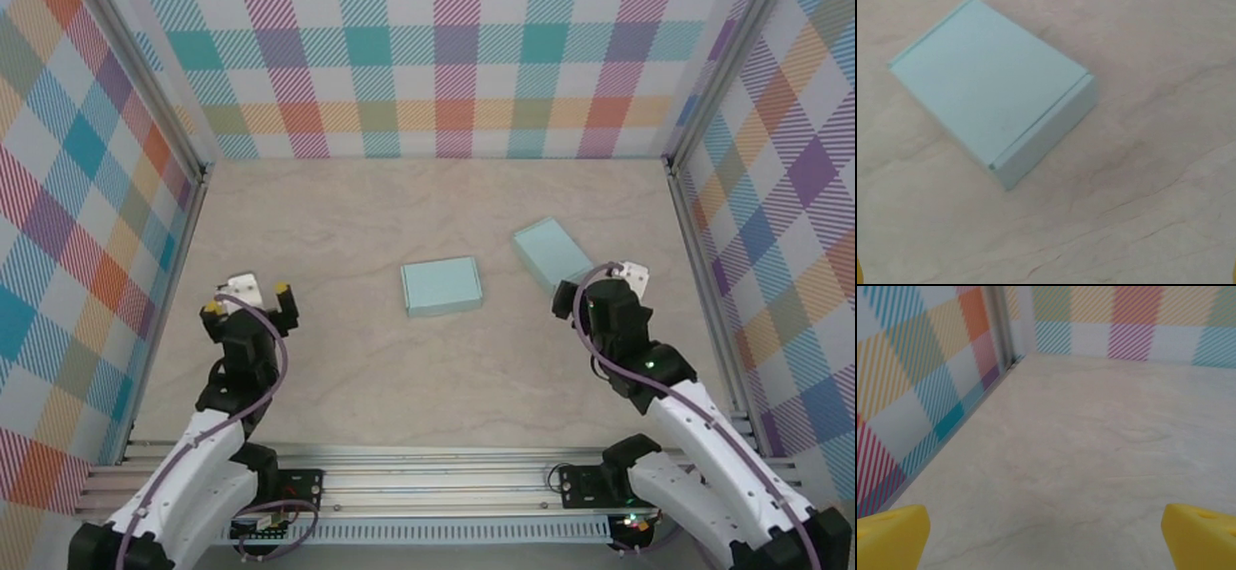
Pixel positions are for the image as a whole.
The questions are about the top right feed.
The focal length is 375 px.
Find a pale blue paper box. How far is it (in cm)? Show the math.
Pixel: (989, 87)
Endpoints: (946, 130), (1038, 38)
Apparent size = √((1038 − 946)² + (130 − 38)²) = 130 px
Real size ≈ 10.3 cm
Distance from the camera = focal length × real size / apparent size = 375 × 10.3 / 130 = 29.7 cm
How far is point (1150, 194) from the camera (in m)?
0.267
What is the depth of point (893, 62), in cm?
32.5
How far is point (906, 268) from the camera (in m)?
0.276
